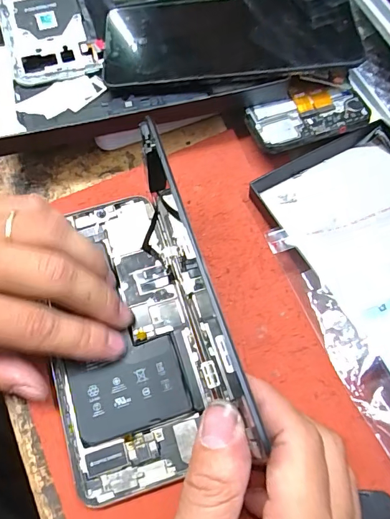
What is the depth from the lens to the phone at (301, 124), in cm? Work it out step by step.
Edge pixels: (250, 133), (364, 102)
Real size across the line of sight ≈ 7.4 cm
Size in the image = √((364 - 250)² + (133 - 102)²) = 118 px
Focal length ≈ 410 px
Depth = focal length · real size / size in the image = 410 · 7.4 / 118 = 25.7 cm
